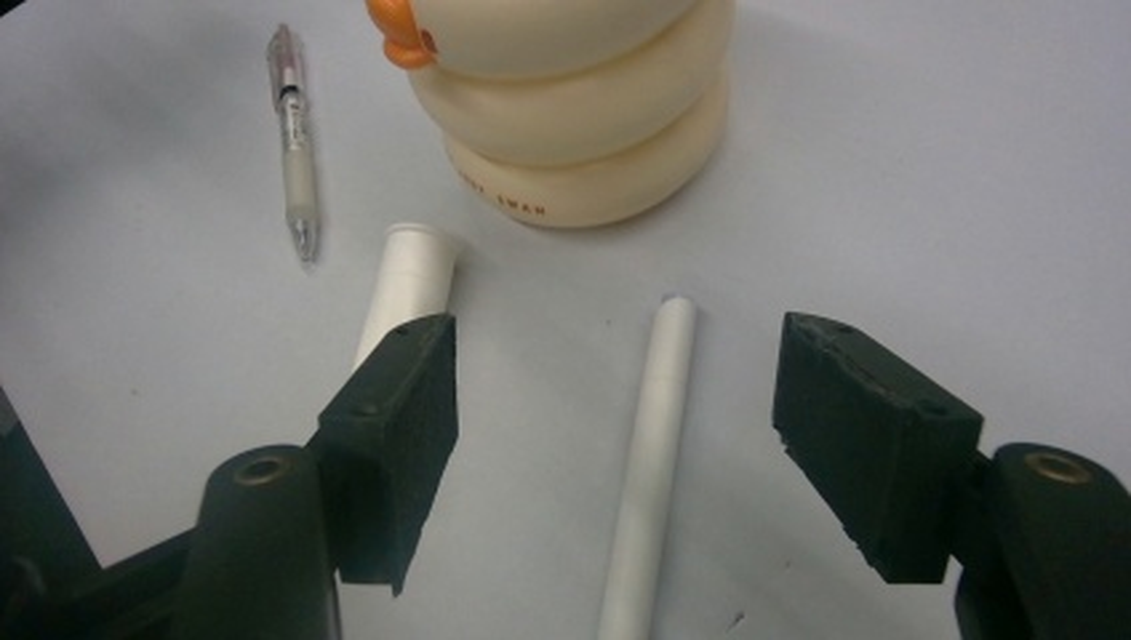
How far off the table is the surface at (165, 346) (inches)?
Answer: 0.0 in
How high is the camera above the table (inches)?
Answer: 6.6 in
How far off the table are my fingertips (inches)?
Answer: 2.6 in
